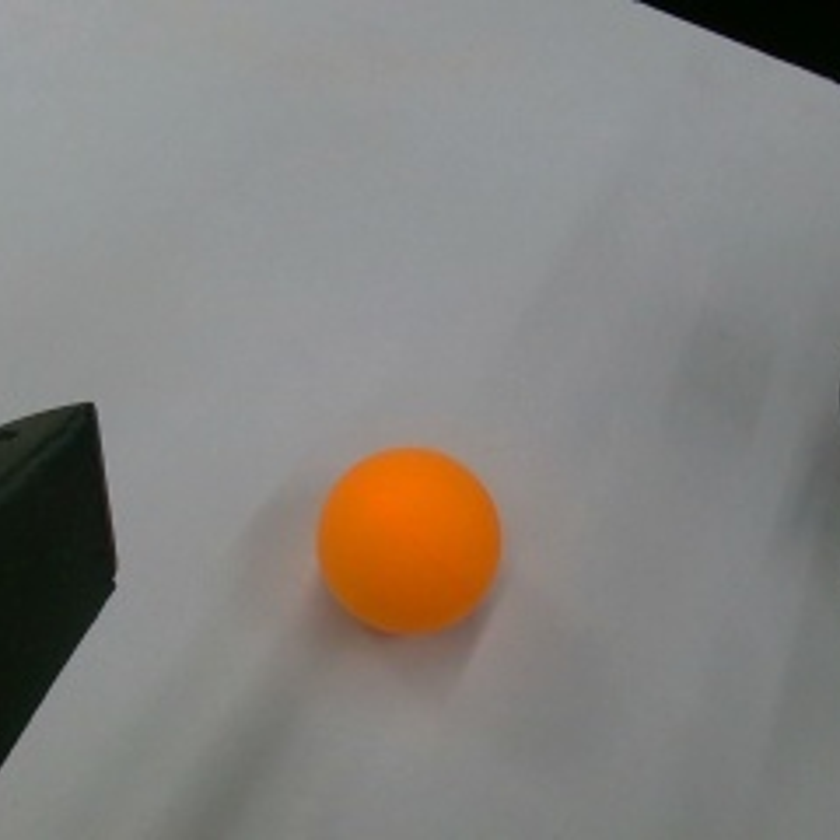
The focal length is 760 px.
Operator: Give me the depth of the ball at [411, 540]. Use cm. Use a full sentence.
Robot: The ball at [411, 540] is at a depth of 15.0 cm.
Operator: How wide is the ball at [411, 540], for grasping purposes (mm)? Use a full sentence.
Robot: From the image, the width of the ball at [411, 540] is estimated at 38 mm.
